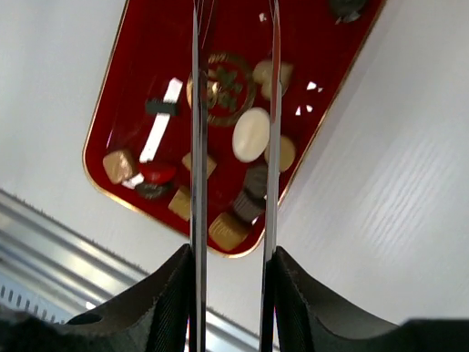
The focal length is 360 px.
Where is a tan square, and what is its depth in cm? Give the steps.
Position in the image: (119, 164)
Edges: (113, 152), (126, 179)
Size in pixels = sqrt((126 - 113)^2 + (179 - 152)^2) = 30 px
Real size: about 2.6 cm
Depth = focal length * real size / size in pixels = 360 * 2.6 / 30 = 31.2 cm
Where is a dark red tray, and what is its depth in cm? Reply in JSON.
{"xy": [151, 53], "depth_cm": 27.8}
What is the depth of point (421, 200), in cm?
26.7
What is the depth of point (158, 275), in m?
0.11
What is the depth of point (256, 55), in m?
0.26
